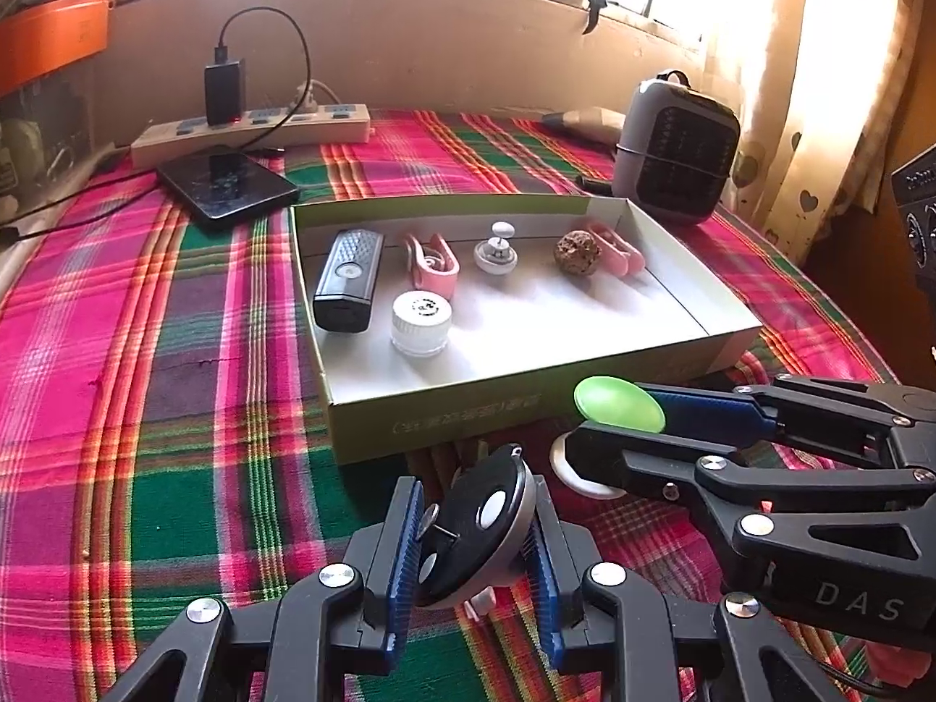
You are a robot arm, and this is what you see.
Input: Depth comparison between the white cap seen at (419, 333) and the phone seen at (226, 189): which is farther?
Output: It would be the phone.
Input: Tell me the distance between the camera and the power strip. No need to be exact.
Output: It's about 38 cm away.
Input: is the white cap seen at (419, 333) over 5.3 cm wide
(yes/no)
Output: no
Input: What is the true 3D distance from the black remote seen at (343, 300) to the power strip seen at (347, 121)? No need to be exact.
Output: Around 30 cm.
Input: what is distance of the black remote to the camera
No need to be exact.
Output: Maybe 19 cm.
